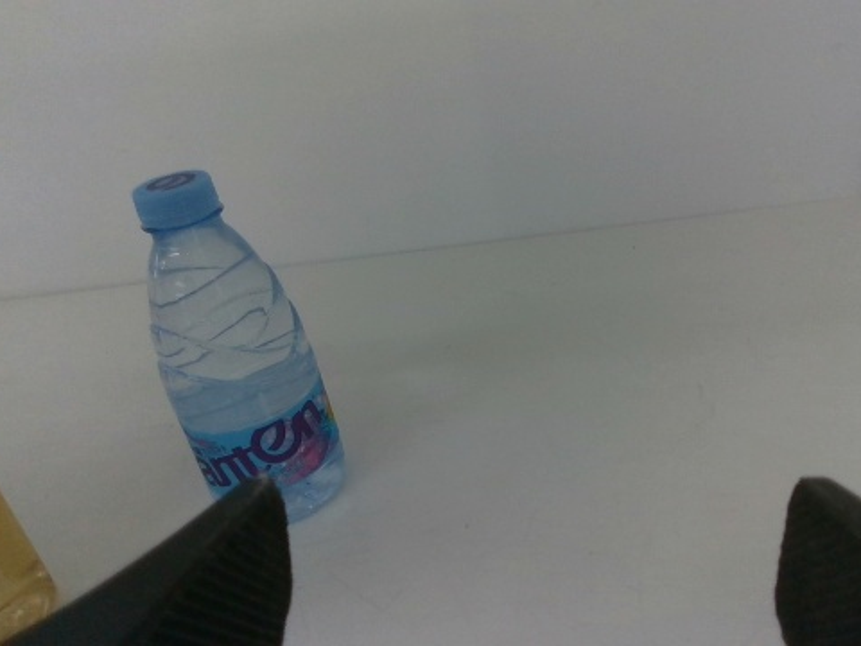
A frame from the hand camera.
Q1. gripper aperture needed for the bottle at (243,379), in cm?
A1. 6.3 cm wide.

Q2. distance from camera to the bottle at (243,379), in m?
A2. Approximately 0.344 m.

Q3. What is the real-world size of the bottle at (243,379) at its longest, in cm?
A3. Somewhere around 16.5 cm.

